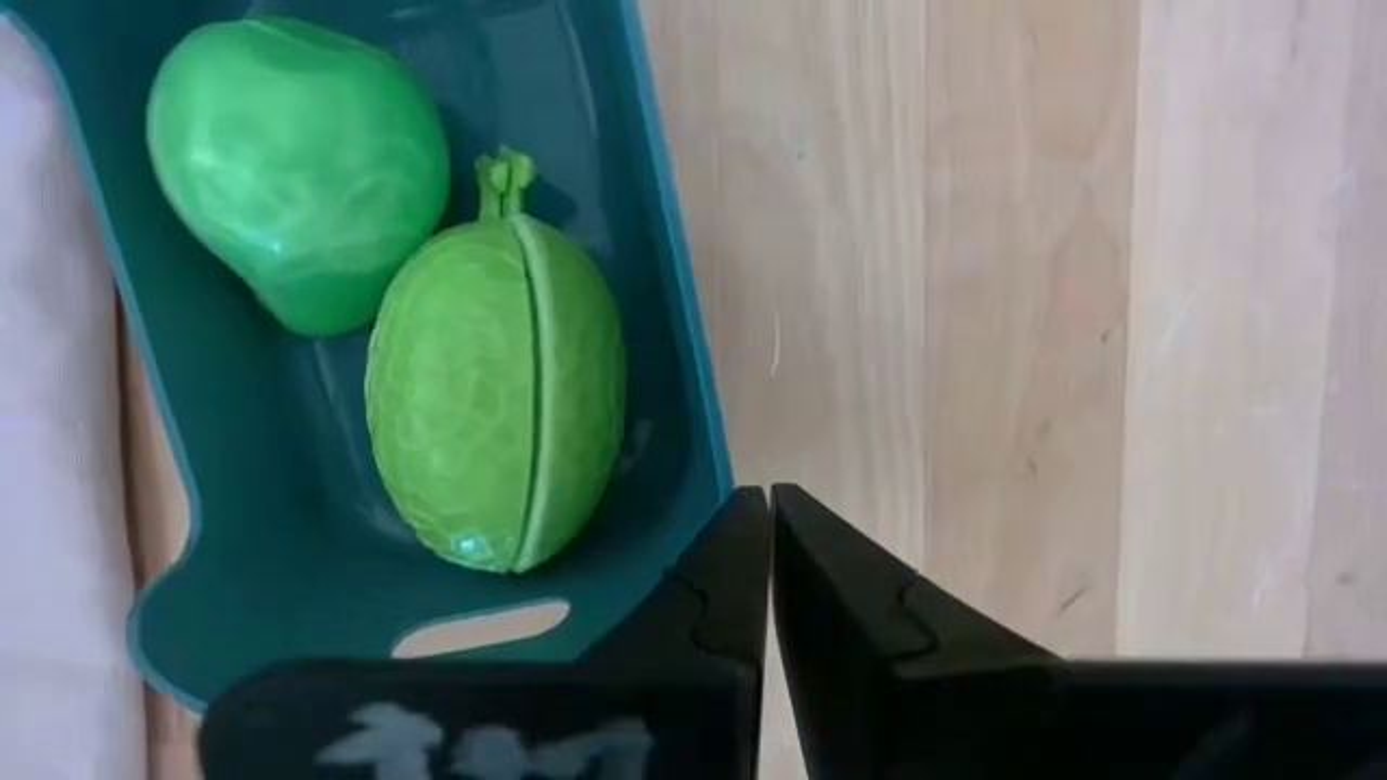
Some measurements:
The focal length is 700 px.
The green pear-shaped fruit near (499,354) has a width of 4.4 cm.
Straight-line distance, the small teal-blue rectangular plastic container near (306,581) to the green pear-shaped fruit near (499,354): 7.2 cm.
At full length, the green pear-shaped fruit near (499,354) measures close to 7.7 cm.
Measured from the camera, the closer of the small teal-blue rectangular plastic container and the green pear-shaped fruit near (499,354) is the green pear-shaped fruit.
